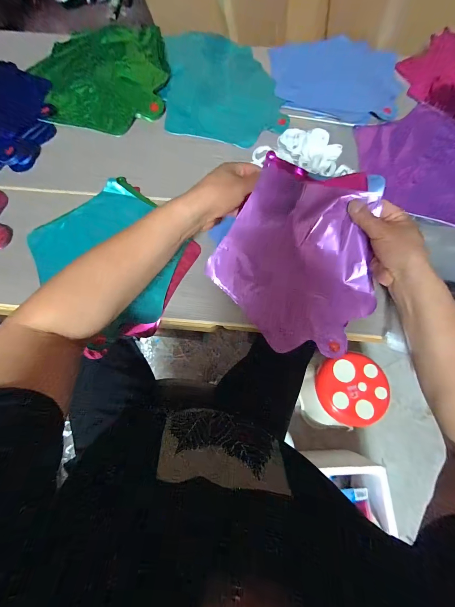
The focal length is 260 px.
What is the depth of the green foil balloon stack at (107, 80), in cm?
51.5
